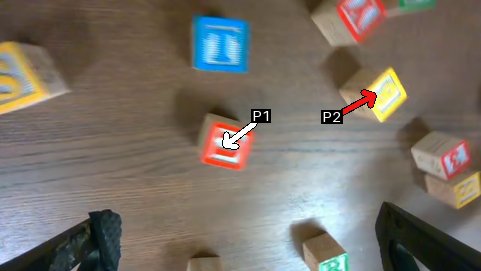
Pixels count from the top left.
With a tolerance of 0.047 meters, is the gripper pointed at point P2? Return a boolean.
false

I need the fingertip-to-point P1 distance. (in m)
It's 0.077 meters.

